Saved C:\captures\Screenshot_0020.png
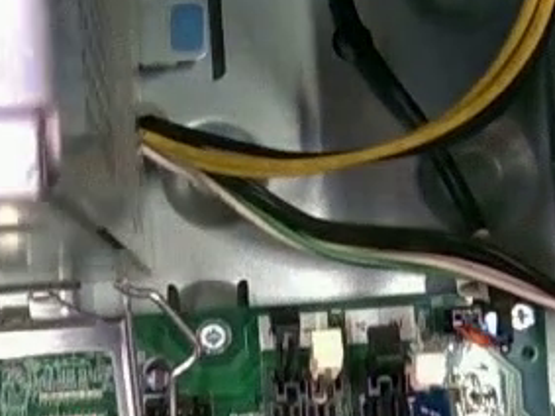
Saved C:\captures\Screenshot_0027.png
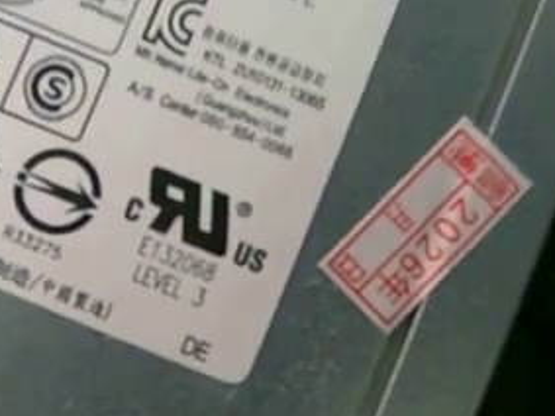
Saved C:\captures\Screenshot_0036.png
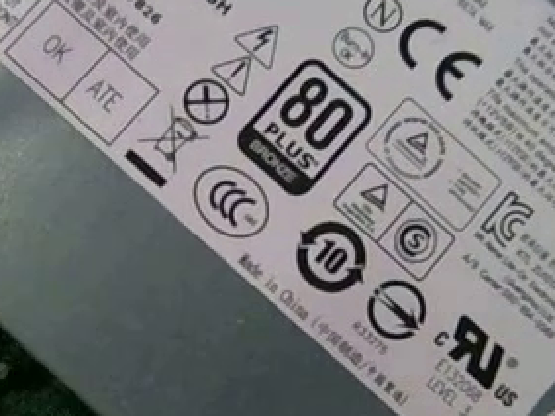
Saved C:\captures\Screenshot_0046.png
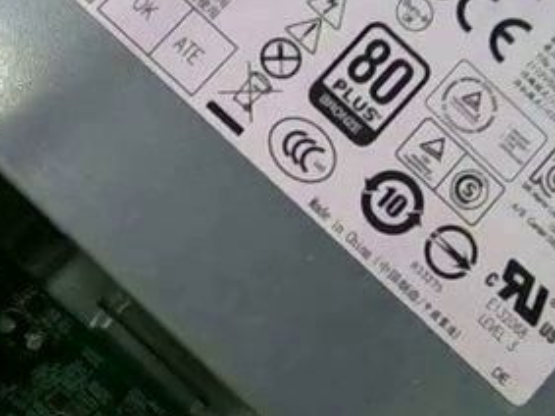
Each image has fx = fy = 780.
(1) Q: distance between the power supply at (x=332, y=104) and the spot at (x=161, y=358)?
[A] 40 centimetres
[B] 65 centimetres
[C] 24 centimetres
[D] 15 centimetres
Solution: D
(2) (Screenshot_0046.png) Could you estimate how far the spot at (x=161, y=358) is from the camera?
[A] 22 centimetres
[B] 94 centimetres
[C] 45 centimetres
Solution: A
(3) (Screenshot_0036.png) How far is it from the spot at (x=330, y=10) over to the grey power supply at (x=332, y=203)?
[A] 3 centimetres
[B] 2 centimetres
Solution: B
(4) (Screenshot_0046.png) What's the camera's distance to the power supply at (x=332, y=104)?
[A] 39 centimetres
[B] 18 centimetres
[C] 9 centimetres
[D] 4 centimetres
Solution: C
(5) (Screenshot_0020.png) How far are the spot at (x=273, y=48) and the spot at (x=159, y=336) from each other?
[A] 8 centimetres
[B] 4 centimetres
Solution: A
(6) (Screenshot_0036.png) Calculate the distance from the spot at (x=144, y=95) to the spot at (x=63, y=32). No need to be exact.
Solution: 1 centimetre.
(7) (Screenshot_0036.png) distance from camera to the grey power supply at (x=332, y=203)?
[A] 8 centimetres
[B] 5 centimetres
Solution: A
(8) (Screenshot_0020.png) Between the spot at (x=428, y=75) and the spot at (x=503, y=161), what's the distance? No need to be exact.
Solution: 3 centimetres.
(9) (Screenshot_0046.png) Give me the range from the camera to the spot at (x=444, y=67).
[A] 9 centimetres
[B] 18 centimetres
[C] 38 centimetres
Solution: A
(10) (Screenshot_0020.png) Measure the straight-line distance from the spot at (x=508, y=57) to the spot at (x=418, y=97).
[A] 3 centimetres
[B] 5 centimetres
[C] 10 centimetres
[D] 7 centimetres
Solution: D
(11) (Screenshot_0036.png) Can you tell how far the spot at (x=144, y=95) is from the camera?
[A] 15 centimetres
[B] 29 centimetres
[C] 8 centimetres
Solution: C
